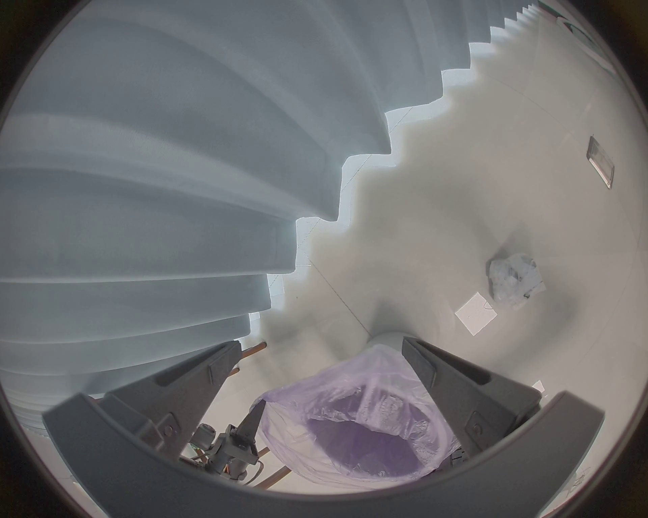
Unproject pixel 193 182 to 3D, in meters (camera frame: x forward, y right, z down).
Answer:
(0.238, -0.219, -0.131)

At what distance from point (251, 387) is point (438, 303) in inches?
36.03

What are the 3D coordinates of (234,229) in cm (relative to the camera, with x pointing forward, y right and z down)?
(34.0, -18.7, -6.4)

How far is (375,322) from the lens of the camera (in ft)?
1.362

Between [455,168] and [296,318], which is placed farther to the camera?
[296,318]

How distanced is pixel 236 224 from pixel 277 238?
12.0 cm

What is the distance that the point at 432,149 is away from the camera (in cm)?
33.5

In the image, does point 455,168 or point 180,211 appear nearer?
point 180,211

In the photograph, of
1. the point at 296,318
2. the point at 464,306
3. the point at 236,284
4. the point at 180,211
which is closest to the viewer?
the point at 180,211

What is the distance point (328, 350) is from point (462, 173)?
585mm

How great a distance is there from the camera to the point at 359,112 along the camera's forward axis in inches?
10.02

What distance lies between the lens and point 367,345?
428 millimetres

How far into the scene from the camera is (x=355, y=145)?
362mm

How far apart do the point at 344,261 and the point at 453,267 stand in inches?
10.52

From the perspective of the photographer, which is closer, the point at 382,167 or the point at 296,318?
the point at 382,167

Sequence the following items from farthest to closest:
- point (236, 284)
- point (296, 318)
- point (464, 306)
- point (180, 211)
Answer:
point (296, 318) → point (236, 284) → point (464, 306) → point (180, 211)

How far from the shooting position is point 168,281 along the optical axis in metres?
0.320

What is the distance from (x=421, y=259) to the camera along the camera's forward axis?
361mm

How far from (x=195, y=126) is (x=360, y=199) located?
38.7cm

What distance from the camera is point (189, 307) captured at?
0.353m

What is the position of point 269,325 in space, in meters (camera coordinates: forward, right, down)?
(0.625, -0.206, 0.248)

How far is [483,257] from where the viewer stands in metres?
0.286

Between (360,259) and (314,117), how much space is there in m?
0.336
